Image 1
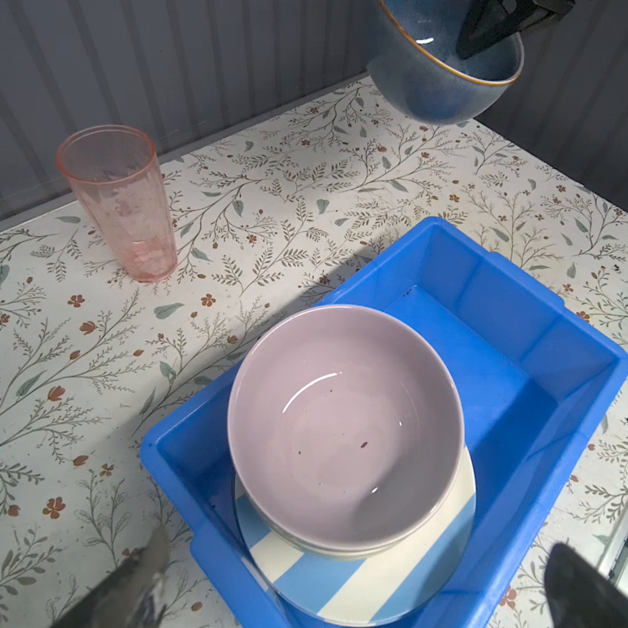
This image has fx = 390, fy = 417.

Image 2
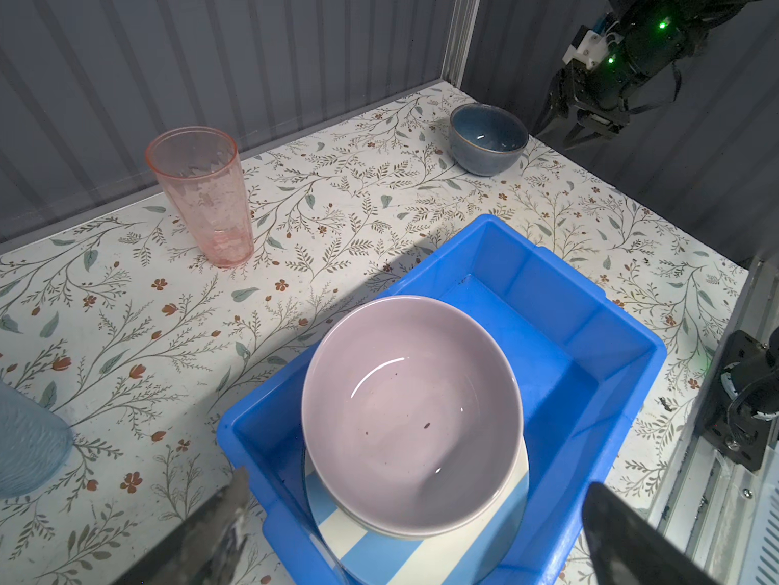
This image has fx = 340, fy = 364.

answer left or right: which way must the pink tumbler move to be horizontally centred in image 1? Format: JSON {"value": "right"}
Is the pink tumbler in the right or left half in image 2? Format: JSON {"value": "left"}
